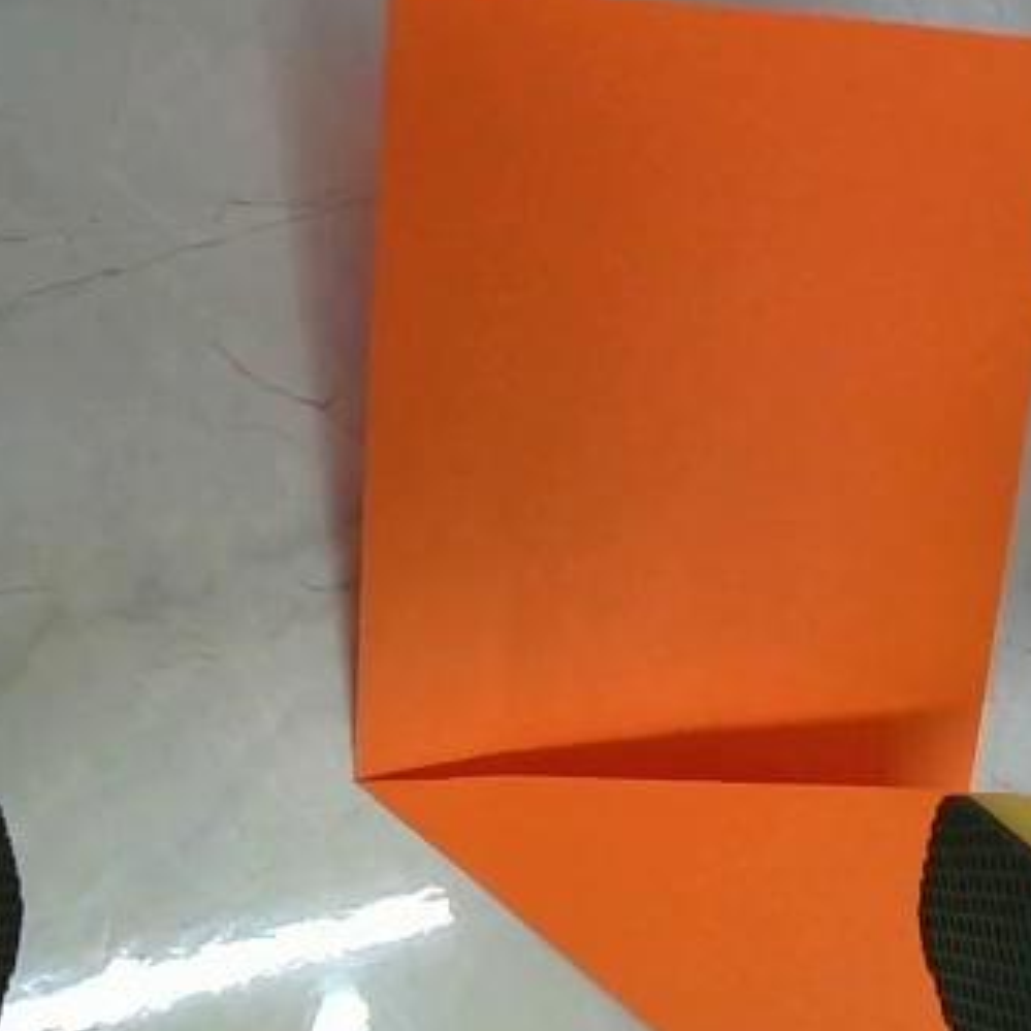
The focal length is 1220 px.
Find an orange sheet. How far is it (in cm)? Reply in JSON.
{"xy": [716, 258], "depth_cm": 14.9}
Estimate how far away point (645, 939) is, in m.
0.17
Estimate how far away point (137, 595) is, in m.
0.14
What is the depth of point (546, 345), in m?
0.15
